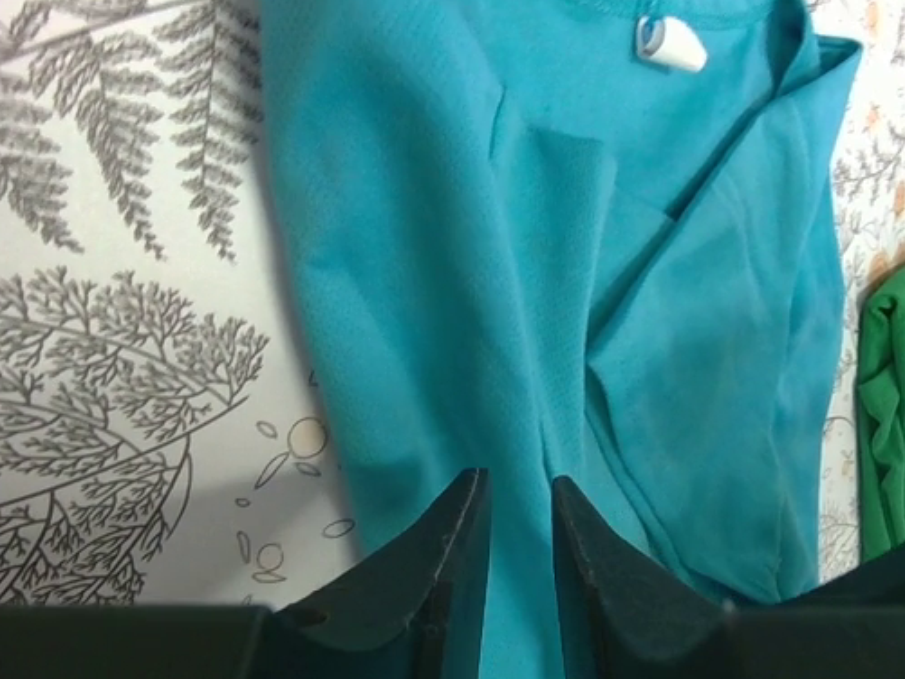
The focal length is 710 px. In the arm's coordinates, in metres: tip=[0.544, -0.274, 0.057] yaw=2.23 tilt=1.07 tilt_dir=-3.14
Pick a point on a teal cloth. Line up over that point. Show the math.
Teal cloth: at (562, 242)
Where the gripper would land: (422, 467)
Gap right in the image ≈ 0.031 m
Gap up in the image ≈ 0.055 m
Image right, in the arm's axes = (cos(yaw), sin(yaw)) = (cos(2.23), sin(2.23)) = (-0.612, 0.790)
Image up, in the arm's axes = (-sin(yaw), cos(yaw)) = (-0.790, -0.612)
Move = gap right * image right + gap up * image up = 0.031 * (-0.612, 0.790) + 0.055 * (-0.790, -0.612) = (-0.062, -0.009) m
Goal = tip + move = (0.544, -0.274) + (-0.062, -0.009) = (0.482, -0.283) m
Length of the move = sqrt((-0.062)^2 + (-0.009)^2) = 0.063 m
Lined up already (within 0.02 m)? 0.063 >= 0.02, so no
